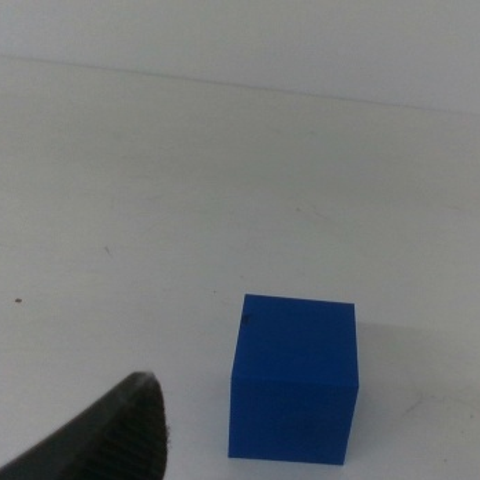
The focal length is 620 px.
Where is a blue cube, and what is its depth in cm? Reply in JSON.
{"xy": [295, 363], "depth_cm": 24.5}
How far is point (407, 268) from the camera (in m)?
0.398
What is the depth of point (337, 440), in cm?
25.9
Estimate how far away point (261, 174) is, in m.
0.481
